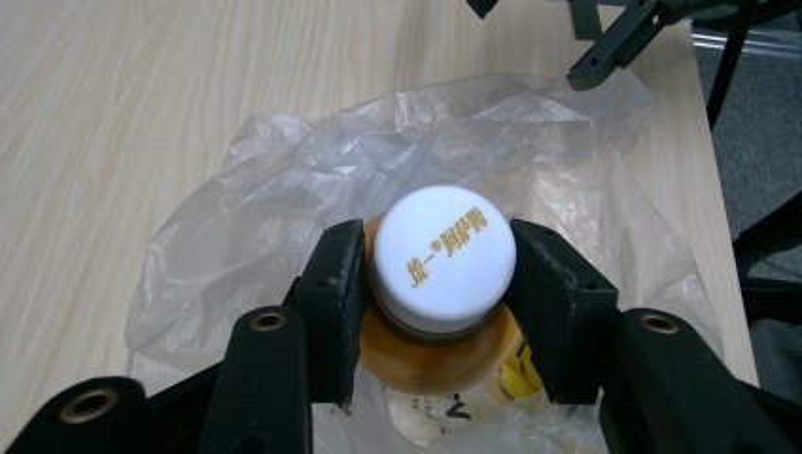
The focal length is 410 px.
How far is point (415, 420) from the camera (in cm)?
21.5
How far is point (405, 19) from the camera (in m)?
0.32
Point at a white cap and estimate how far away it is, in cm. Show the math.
Pixel: (443, 250)
Opposite edges: (444, 186), (444, 333)
Apparent size = 333 - 186 = 147 px
Real size ≈ 3.3 cm
Distance = focal length * real size / apparent size = 410 * 3.3 / 147 = 9.2 cm
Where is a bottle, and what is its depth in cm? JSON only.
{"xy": [441, 335], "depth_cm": 9.4}
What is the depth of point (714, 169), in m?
0.28
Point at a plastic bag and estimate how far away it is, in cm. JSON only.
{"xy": [519, 139], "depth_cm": 25.6}
